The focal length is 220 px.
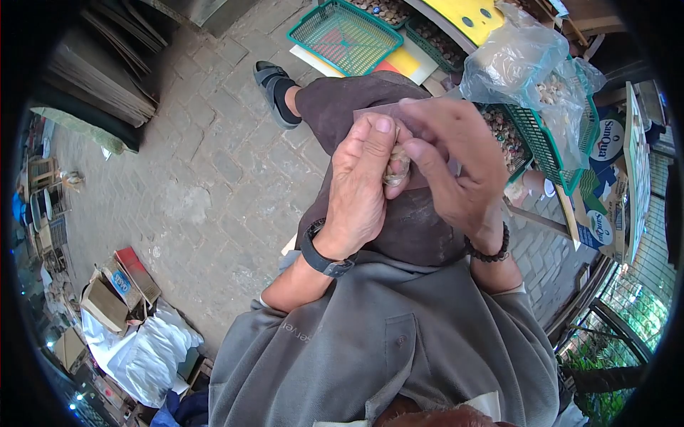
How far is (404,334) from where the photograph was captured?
20.3 centimetres

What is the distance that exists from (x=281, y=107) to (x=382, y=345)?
1.933 feet

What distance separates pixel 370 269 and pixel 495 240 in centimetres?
18.2

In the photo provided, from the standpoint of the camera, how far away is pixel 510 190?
2.340ft

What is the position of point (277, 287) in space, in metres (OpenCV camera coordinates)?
(-0.100, 0.103, 0.286)

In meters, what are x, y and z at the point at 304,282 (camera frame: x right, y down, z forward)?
(-0.055, 0.086, 0.263)

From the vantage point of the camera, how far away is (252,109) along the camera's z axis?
79.6 cm

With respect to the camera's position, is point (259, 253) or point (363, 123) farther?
point (259, 253)

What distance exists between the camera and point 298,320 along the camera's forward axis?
25.3cm

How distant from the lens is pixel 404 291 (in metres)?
0.283

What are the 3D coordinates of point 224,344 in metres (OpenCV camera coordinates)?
(-0.162, 0.170, 0.216)

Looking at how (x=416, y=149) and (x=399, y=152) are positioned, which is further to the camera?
(x=399, y=152)

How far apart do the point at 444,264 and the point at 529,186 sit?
0.790 meters

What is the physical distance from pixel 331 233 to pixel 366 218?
39 mm

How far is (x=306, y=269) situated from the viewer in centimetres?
25.4

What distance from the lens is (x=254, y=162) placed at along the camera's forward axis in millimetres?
847

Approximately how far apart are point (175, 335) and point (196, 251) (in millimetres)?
664

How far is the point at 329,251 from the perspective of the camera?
0.214 meters

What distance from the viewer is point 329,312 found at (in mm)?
240

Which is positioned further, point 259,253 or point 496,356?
point 259,253

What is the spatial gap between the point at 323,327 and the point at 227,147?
0.897m
